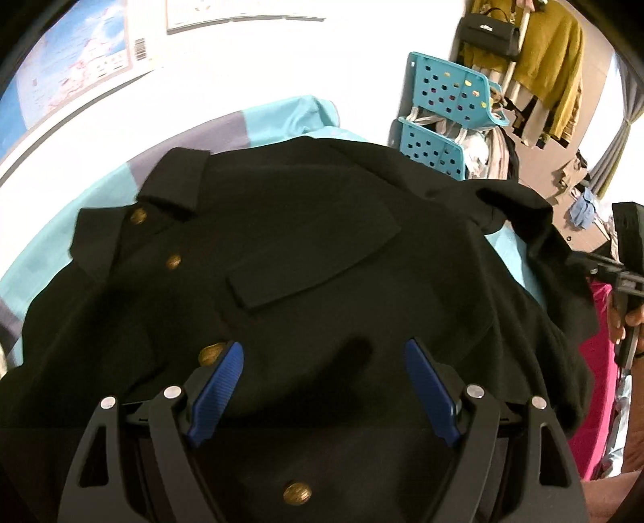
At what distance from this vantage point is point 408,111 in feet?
1.890

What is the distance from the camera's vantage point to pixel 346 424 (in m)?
0.112

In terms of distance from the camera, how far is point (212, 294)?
0.144 meters

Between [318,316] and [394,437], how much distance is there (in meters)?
0.082

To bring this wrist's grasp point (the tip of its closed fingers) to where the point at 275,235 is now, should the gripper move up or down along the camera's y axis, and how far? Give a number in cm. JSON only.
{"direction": "up", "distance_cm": 6.3}

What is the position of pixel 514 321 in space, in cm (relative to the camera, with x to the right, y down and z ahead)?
(14.3, 3.2, 14.3)

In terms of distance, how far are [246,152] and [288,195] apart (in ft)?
0.230

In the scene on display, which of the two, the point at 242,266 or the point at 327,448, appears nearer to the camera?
the point at 327,448

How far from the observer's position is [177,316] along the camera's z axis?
13.5cm

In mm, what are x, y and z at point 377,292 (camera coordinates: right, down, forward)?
(35, 9, 154)

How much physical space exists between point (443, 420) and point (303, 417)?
0.074 m

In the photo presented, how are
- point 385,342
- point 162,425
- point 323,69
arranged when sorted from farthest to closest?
point 323,69
point 385,342
point 162,425

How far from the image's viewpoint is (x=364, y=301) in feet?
0.491

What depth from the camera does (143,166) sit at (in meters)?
0.210

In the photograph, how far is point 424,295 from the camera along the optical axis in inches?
6.17

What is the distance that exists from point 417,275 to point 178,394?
15.5 centimetres

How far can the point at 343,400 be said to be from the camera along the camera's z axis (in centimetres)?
11.9

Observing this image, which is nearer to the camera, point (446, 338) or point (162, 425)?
point (162, 425)

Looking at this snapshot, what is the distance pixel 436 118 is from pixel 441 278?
0.605 m

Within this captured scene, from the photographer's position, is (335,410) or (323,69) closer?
(335,410)

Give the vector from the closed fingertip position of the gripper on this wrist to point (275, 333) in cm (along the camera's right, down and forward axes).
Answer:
(-2.6, -0.4, 0.5)

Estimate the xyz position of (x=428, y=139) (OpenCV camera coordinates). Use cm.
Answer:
(29.1, -38.2, 56.5)

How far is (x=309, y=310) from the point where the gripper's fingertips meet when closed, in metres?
0.022

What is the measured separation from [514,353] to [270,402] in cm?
16.9

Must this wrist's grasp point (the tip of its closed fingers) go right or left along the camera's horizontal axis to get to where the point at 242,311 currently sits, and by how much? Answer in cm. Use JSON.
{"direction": "left", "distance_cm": 4.7}

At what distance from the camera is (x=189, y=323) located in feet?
0.436

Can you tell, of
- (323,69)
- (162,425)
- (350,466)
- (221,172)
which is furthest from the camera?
(323,69)
